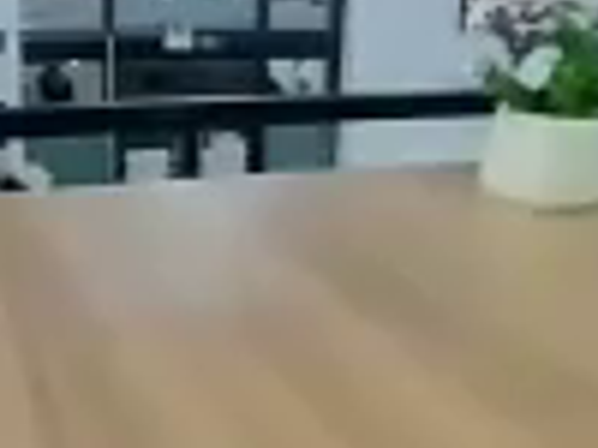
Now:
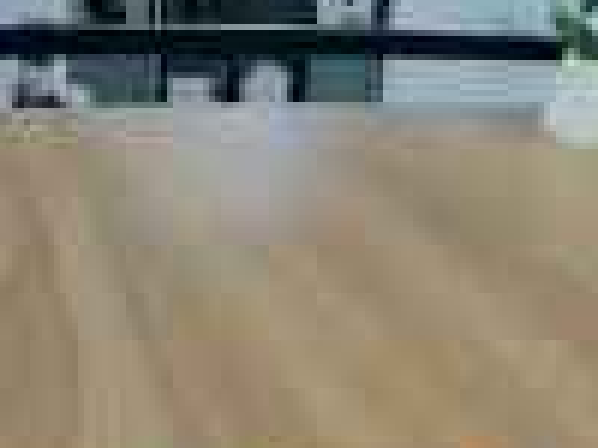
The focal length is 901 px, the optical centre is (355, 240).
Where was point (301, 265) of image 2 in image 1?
[224, 347]
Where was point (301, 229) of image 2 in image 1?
[233, 310]
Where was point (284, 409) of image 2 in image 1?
out of view
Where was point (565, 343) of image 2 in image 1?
[498, 412]
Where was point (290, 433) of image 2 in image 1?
out of view
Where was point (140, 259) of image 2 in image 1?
[56, 351]
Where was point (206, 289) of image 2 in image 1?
[122, 379]
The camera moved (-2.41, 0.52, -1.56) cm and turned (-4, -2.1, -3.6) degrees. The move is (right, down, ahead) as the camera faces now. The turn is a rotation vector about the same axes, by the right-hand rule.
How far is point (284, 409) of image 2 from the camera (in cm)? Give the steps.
Same point in image 1: out of view, so can't triangulate
Depth by eye ~ 35.1 cm
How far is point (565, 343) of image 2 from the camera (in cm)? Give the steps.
Same point in image 1: (498, 412)
Lens distortion: small
With the camera's turn undone = (498, 412) rotated by (4, 2.1, 3.6) degrees = (521, 358)
Disparity in x = 521 - 565 = -44 px
Pixels from centre = 521 - 355 = 166 px
Depth = (focal length * move right - pixels from centre * move ahead) / disparity = (901 * (-2.41) - 166 * (-1.56)) / (-44) = (-2171.41 - (-258.96)) / (-44) = -1912.45 / (-44) = 43.5 cm
